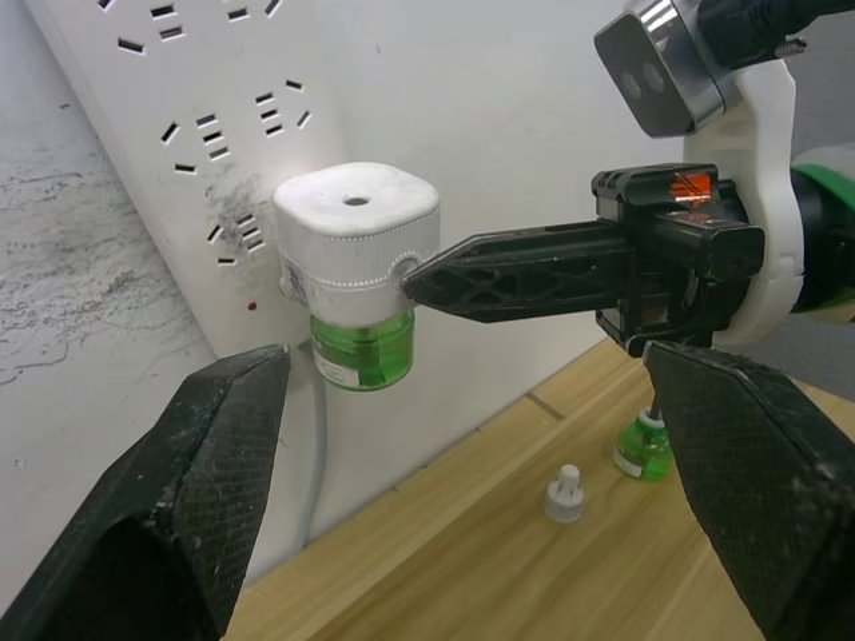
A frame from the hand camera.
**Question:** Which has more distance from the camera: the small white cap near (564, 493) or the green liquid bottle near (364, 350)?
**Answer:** That would be the small white cap.

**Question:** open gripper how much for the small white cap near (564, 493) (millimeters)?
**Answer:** The small white cap near (564, 493): about 27 mm.

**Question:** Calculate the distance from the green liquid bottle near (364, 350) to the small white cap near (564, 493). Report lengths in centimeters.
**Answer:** About 23.4 cm.

